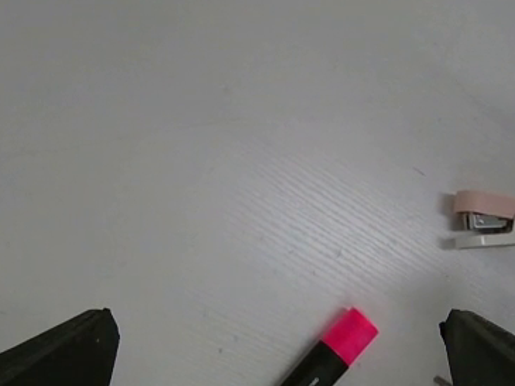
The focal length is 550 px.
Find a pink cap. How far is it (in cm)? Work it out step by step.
Pixel: (352, 331)
Edge pixels: (335, 351), (366, 318)
Size in pixels = √((366 − 335)² + (351 − 318)²) = 45 px
True size ≈ 3.1 cm
Depth = focal length × true size / size in pixels = 550 × 3.1 / 45 = 37.9 cm
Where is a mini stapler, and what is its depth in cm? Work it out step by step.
Pixel: (500, 221)
Edge pixels: (495, 193), (499, 244)
Size in pixels = √((499 − 495)² + (244 − 193)²) = 51 px
True size ≈ 3.7 cm
Depth = focal length × true size / size in pixels = 550 × 3.7 / 51 = 39.9 cm
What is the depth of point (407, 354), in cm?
39.7
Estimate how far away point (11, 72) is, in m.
0.32
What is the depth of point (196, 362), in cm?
35.1
